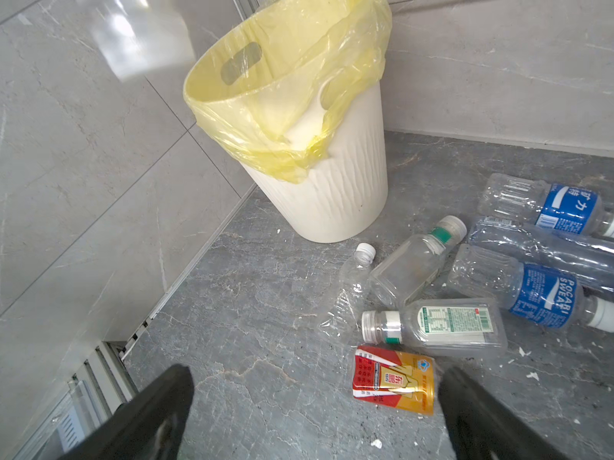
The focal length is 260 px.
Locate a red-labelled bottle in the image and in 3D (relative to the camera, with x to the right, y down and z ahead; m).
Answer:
[394,382], at (0.100, 0.163, 0.290)

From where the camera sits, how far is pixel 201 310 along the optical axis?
52.6 centimetres

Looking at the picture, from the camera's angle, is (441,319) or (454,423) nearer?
(454,423)

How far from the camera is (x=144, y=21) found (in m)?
0.480

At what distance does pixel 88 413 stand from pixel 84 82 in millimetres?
554

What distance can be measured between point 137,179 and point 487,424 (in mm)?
637

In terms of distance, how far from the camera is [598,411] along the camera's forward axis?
0.257 meters

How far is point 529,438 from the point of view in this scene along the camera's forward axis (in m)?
0.059

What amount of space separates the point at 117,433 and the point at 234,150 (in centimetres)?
30.4

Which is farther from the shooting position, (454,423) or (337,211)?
(337,211)

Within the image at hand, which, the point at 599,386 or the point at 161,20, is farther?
the point at 161,20

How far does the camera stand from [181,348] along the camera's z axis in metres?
0.496

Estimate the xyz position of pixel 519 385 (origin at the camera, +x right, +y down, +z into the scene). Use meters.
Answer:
(0.247, 0.170, 0.289)

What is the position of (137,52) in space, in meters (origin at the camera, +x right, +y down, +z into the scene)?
(-0.310, -0.306, 0.485)

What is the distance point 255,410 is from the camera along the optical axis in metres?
0.385

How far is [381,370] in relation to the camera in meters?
0.301

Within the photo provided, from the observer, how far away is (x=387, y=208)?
0.488 meters

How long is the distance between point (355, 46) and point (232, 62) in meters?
0.266
